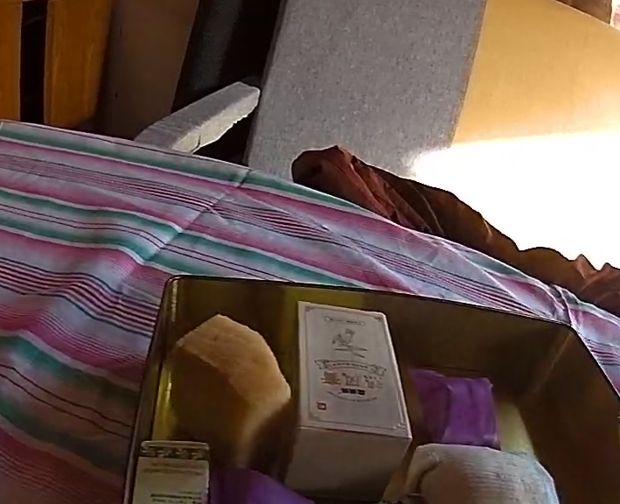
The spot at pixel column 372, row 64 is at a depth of 98.6 cm.
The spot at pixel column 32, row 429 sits 23.5 cm from the camera.
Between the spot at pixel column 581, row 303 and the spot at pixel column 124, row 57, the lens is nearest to the spot at pixel column 581, row 303.
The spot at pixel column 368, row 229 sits 50.6 cm from the camera.
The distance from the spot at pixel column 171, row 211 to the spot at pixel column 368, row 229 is 18.1 cm.
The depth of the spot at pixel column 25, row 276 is 34.7 cm.
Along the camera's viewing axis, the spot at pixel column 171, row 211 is 47.0 cm out.
